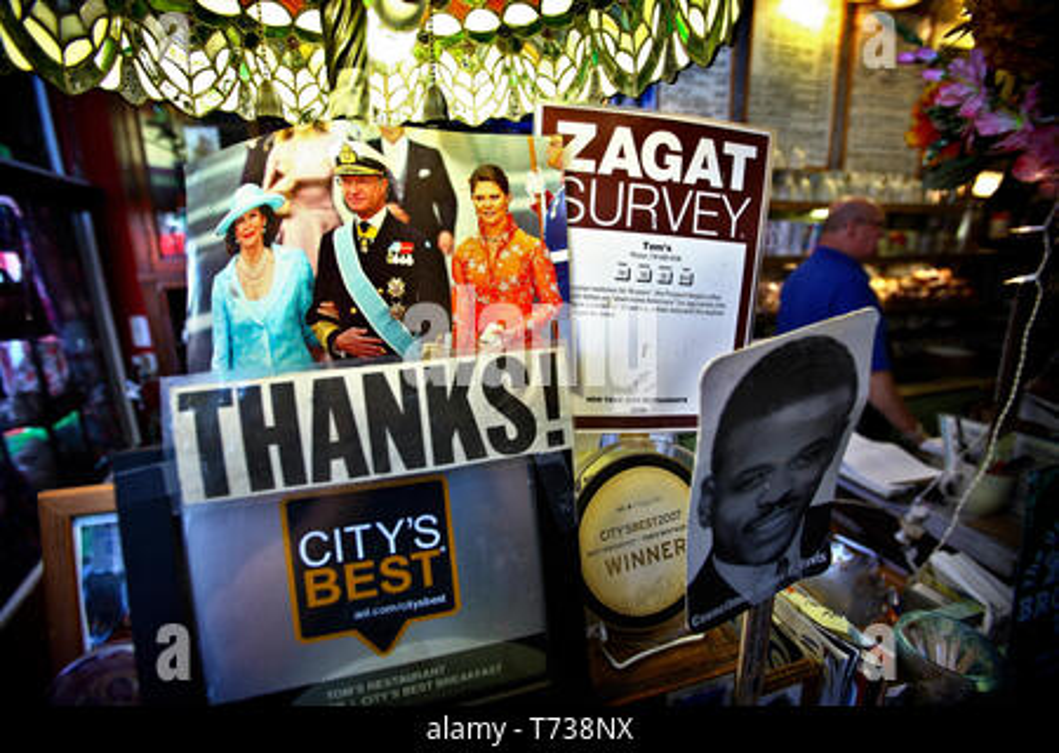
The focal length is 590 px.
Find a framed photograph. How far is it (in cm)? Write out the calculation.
Pixel: (83, 570)
Endpoints: (78, 488), (83, 652)
Size in the image = sqrt((83 - 78)^2 + (652 - 488)^2) = 164 px
Actual size ≈ 12.5 cm
Depth = focal length * actual size / size in the image = 590 * 12.5 / 164 = 45.0 cm
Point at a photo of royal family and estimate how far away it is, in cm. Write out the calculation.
Pixel: (370, 248)
Endpoints: (191, 267), (563, 229)
Size in the image = sqrt((563 - 191)^2 + (267 - 229)^2) = 374 px
Actual size ≈ 25.2 cm
Depth = focal length * actual size / size in the image = 590 * 25.2 / 374 = 39.8 cm
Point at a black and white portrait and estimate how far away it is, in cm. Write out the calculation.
Pixel: (770, 462)
Endpoints: (704, 629), (822, 323)
Size in the image = sqrt((822 - 704)^2 + (629 - 323)^2) = 328 px
Actual size ≈ 23.6 cm
Depth = focal length * actual size / size in the image = 590 * 23.6 / 328 = 42.5 cm
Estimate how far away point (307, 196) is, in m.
0.390
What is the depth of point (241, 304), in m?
0.390
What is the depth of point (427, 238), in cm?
40.9
